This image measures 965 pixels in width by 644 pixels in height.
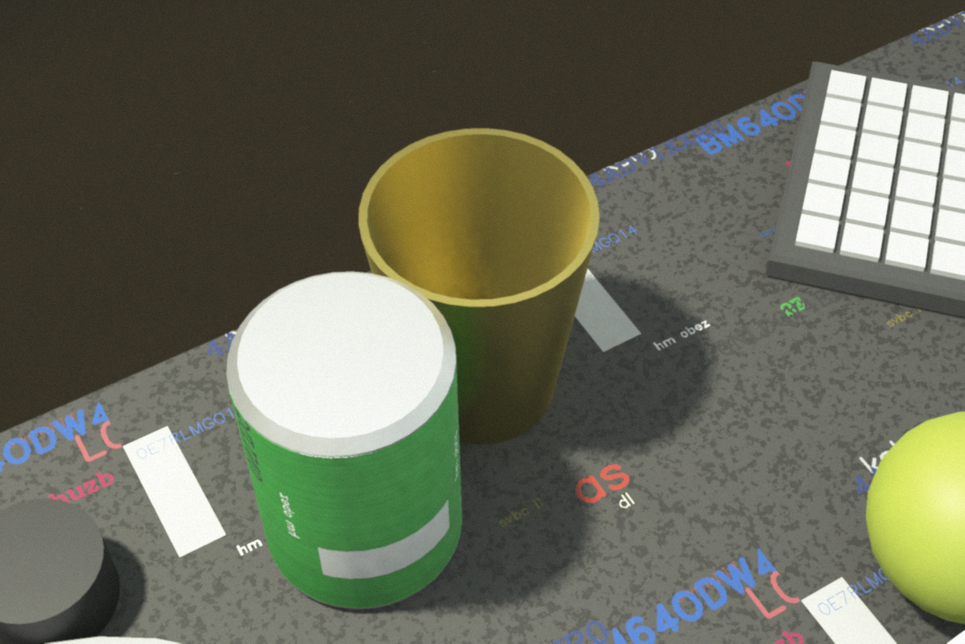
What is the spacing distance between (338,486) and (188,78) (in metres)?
0.330

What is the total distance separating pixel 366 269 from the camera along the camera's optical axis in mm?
900

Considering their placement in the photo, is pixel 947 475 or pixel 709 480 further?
pixel 709 480

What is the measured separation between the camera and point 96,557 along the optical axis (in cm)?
50.9

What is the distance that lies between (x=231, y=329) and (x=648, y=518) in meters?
0.393

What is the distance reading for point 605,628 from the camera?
522mm

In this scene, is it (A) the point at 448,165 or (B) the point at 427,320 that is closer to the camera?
(B) the point at 427,320

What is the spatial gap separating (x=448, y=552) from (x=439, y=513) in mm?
33

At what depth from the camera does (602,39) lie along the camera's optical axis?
0.863 m

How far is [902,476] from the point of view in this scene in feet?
1.624

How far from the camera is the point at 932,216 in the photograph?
62.6cm

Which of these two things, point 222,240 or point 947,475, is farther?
point 222,240

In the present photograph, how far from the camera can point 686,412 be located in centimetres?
58.1

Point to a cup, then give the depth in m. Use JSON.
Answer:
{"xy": [488, 247], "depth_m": 0.572}

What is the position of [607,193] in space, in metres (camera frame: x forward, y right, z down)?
(0.655, 0.057, -0.058)

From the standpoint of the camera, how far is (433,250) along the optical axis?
56.6 cm

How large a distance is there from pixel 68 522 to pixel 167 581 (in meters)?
0.044

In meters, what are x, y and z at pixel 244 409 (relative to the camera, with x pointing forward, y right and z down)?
(0.453, -0.075, 0.027)
